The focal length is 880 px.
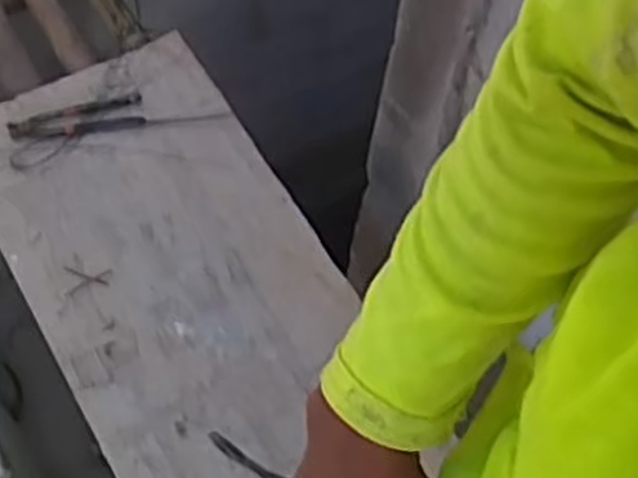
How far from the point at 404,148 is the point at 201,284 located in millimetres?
396

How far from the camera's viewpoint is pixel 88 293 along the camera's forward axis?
4.404 feet

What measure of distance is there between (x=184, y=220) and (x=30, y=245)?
0.25 m

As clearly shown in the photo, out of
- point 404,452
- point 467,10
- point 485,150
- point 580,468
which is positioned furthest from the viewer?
point 467,10

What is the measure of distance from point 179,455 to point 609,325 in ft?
3.26

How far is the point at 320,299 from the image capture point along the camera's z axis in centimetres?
136.6

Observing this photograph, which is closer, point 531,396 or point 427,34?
point 531,396

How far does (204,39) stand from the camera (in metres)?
2.70

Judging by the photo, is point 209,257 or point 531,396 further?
point 209,257

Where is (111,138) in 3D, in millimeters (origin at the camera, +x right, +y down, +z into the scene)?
(-352, -171, 1482)

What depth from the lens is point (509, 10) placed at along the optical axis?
108.0 cm

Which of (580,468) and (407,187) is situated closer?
(580,468)

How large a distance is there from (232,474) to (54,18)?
2.936 feet

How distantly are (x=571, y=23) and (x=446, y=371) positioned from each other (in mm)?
161

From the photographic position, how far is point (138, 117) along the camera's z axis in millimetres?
1511

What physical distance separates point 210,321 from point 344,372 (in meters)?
0.94

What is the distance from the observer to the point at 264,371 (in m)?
1.32

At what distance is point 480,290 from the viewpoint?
393 mm

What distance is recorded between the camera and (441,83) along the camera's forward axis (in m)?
1.28

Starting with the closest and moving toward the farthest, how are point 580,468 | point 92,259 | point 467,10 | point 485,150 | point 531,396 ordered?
point 580,468 < point 531,396 < point 485,150 < point 467,10 < point 92,259

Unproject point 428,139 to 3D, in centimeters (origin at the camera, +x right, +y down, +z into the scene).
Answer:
(16.5, -15.1, 137.2)

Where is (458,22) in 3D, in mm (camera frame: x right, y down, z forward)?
(179, -280, 1174)

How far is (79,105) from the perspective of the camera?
1.50 meters
